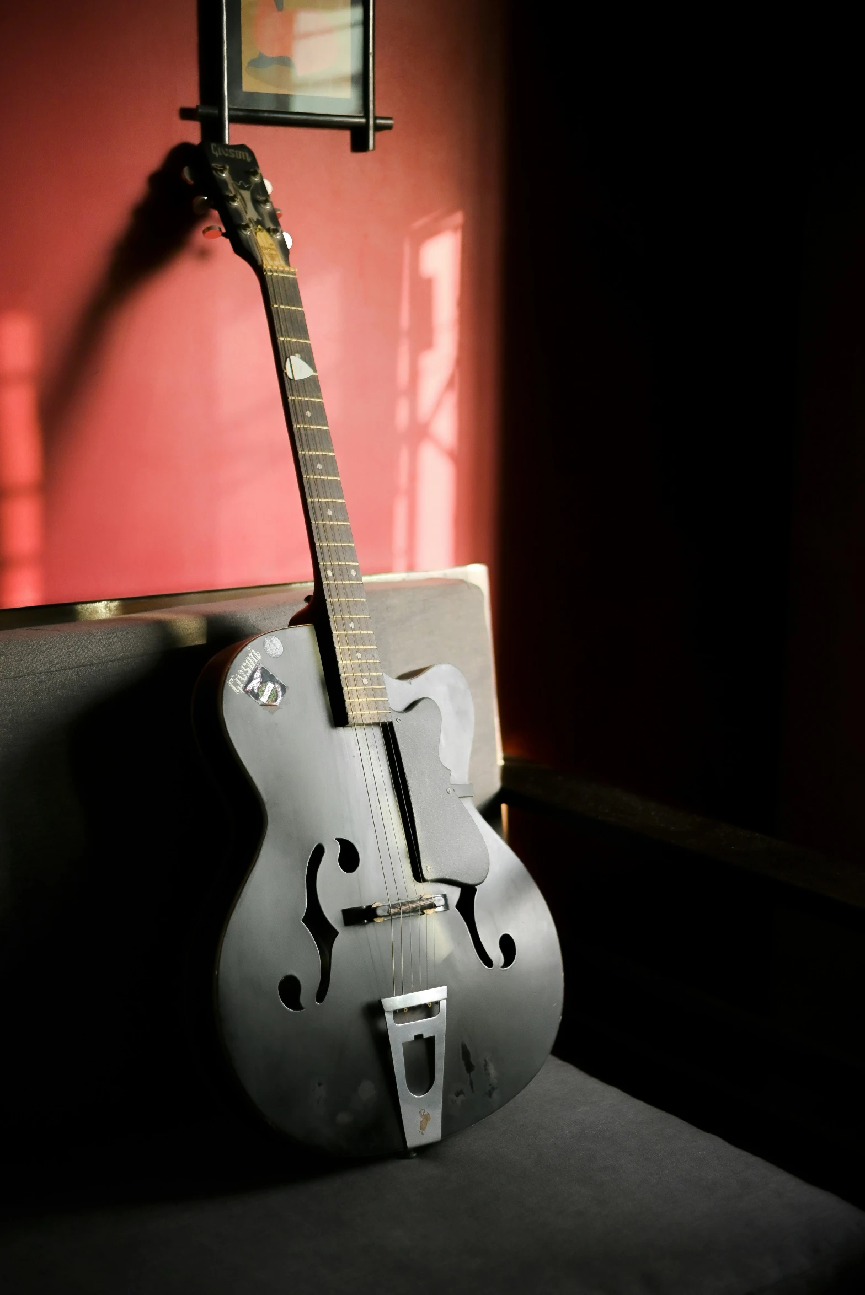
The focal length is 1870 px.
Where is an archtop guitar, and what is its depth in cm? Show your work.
Pixel: (356, 826)
Opposite edges: (240, 150), (411, 1145)
Span in pixels = sqrt((411 - 240)^2 + (1145 - 150)^2) = 1010 px
True span: about 99.3 cm
Depth = focal length * true span / span in pixels = 1870 * 99.3 / 1010 = 183.9 cm
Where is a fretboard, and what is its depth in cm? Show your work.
Pixel: (325, 508)
Opposite edges: (275, 271), (368, 721)
Span in pixels = sqrt((368 - 275)^2 + (721 - 271)^2) = 460 px
True span: about 47.4 cm
Depth = focal length * true span / span in pixels = 1870 * 47.4 / 460 = 192.7 cm
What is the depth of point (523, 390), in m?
2.438
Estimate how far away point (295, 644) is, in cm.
185.1
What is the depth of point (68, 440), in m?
2.036
